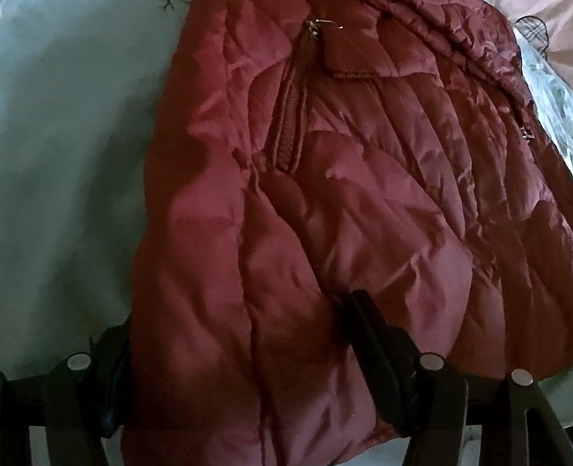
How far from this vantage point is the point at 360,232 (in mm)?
142

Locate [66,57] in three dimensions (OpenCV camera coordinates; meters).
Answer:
(-0.131, -0.104, 0.148)

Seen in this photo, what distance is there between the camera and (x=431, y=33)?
0.909 feet

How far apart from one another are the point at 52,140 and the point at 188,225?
0.10 meters

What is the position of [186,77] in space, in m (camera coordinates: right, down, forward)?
(-0.041, -0.065, 0.125)

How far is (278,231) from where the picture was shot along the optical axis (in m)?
0.12

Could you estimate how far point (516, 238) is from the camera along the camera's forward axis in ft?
0.78

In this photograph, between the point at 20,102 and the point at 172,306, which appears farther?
the point at 20,102

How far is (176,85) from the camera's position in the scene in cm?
12.4

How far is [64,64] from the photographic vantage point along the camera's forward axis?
146 millimetres

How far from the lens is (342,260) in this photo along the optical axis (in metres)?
0.13

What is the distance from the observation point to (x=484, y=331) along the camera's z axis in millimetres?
183

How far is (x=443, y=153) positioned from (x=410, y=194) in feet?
0.23

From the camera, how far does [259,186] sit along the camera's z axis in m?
0.14

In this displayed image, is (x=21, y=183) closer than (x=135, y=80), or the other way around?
(x=21, y=183)

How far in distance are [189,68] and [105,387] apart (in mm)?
125

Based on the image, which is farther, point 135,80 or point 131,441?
point 135,80

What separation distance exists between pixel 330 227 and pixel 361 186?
0.116 feet

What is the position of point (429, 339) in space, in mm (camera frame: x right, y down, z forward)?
(68, 51, 143)

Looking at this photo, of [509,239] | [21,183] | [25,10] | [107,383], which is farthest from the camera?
[509,239]

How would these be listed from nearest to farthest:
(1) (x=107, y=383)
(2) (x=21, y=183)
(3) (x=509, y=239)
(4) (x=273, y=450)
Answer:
(1) (x=107, y=383)
(4) (x=273, y=450)
(2) (x=21, y=183)
(3) (x=509, y=239)

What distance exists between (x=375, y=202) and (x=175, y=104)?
0.329ft

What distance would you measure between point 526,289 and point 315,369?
8.61 inches
